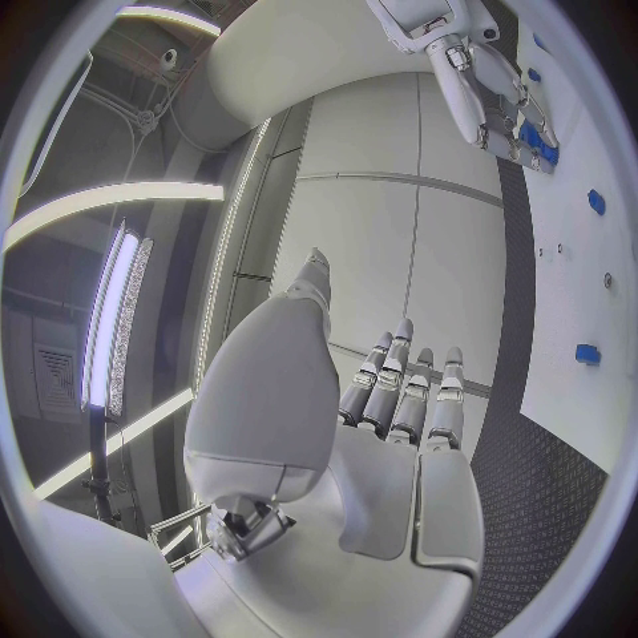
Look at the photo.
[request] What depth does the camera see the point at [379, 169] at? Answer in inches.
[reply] 36.4 in
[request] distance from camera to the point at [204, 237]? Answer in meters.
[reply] 1.428 m
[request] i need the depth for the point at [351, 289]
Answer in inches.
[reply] 38.5 in
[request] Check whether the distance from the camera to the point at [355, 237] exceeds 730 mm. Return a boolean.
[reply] true
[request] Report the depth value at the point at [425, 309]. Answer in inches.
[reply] 31.3 in
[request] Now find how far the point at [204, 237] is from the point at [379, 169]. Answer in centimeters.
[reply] 153.7 cm
